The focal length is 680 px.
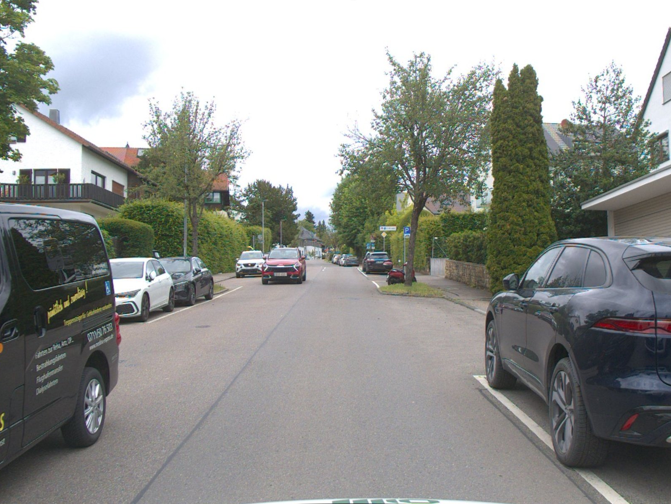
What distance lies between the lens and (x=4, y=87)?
54.9 ft

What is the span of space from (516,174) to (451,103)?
3.37 metres

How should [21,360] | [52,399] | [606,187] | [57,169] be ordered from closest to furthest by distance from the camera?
[21,360], [52,399], [606,187], [57,169]

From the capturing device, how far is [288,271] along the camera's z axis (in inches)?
1239

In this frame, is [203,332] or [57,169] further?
[57,169]

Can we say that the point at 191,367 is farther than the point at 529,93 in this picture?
No

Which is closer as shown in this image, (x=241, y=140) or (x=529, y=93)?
(x=529, y=93)

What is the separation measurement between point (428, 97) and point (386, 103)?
285 cm

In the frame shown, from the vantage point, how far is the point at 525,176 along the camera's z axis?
2271 centimetres

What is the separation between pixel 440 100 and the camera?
26422 millimetres

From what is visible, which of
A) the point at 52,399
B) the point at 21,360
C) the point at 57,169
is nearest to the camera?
the point at 21,360

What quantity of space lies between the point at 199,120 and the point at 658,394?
24160mm

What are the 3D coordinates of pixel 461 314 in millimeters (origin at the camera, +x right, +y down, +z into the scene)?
(3253, 1534, 17503)

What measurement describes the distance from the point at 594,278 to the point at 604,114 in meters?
20.8

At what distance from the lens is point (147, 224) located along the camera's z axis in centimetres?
3076

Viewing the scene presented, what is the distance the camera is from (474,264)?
94.2 ft

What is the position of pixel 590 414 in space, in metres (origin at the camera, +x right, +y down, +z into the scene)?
(1.78, 1.08, 4.70)

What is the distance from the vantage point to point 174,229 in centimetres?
3814

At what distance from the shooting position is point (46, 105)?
18.7 metres

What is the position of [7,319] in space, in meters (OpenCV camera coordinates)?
(-1.93, 0.38, 4.02)

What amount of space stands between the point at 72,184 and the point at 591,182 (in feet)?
107

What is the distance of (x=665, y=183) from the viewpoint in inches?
699

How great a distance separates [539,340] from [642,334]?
1.85 metres
